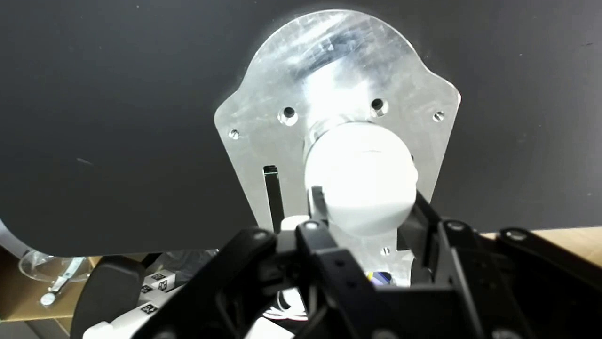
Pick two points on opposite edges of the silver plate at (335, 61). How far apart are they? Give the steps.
True size ~ 18.4 cm
Edge pixels: (219, 135), (456, 89)
Apparent size = sqrt((456 - 219)**2 + (135 - 89)**2) = 241 px
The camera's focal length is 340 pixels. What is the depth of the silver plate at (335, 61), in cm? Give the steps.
Depth = focal length * true size / apparent size = 340 * 18.4 / 241 = 26.0 cm
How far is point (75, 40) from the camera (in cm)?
26.5
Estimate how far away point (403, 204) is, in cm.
16.2
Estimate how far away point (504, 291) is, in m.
0.086
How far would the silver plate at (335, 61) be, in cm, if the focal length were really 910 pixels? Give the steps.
Depth = focal length * true size / apparent size = 910 * 18.4 / 241 = 69.5 cm
